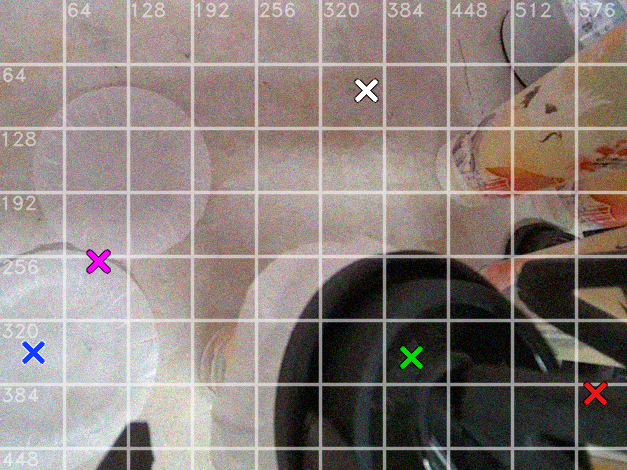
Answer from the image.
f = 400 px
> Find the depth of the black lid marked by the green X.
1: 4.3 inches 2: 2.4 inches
1
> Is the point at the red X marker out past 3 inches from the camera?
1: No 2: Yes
2
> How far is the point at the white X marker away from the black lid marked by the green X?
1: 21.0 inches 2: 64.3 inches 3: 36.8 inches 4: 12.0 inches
4
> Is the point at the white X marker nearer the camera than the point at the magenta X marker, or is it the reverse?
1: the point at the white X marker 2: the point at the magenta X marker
2
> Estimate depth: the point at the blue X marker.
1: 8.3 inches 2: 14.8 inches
1
